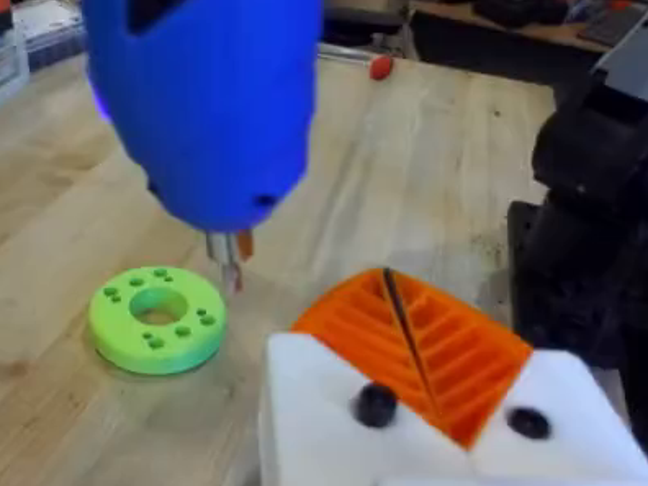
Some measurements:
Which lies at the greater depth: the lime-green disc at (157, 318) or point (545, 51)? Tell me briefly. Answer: point (545, 51)
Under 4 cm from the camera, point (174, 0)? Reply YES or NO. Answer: NO
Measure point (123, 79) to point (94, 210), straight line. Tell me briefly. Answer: About 40.9 cm.
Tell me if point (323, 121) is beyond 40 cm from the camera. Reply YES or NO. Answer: YES
